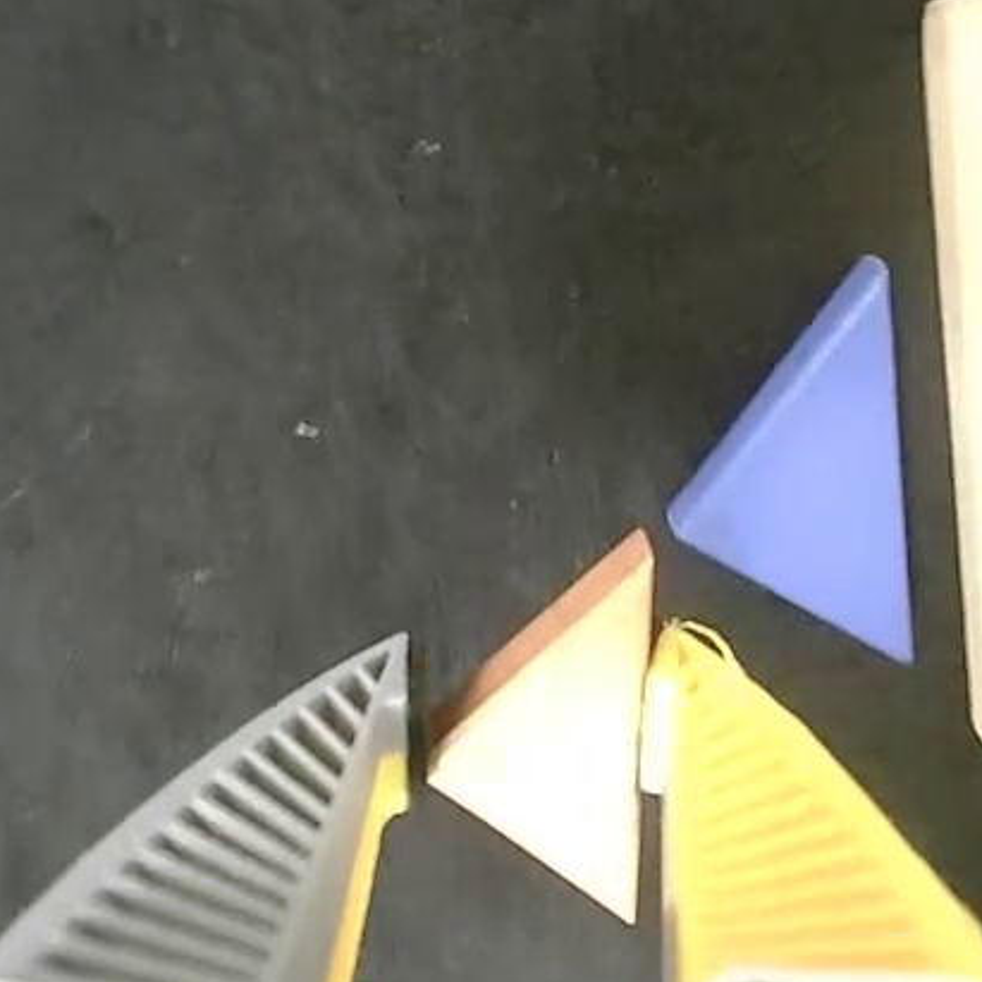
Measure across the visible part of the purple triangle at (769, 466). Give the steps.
Real size ~ 2.9 cm
Endpoints: (696, 471), (901, 459)
Apparent size = sqrt((901 - 696)**2 + (471 - 459)**2) = 205 px
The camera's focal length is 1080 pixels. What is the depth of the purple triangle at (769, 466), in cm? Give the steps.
Depth = focal length * real size / apparent size = 1080 * 2.9 / 205 = 15.3 cm
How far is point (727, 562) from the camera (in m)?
0.165
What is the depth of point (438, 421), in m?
0.159
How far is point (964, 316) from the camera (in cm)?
14.7
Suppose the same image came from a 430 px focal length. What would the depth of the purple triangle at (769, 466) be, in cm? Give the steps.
Depth = focal length * real size / apparent size = 430 * 2.9 / 205 = 6.1 cm
